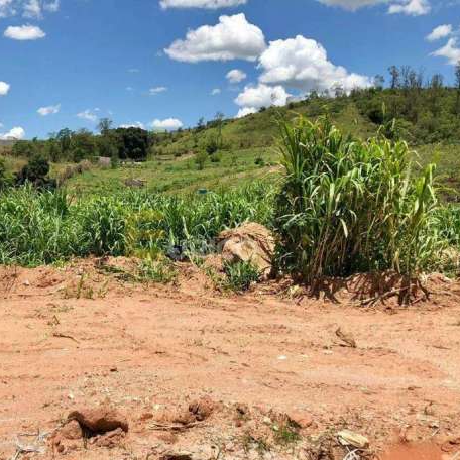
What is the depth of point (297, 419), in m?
2.57
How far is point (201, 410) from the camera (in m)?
2.68
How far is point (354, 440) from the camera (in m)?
2.42
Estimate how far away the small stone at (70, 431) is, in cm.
254.1
